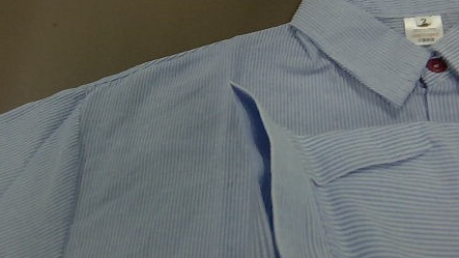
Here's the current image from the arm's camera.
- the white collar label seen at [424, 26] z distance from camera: 36 centimetres.
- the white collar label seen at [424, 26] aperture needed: 3 centimetres.
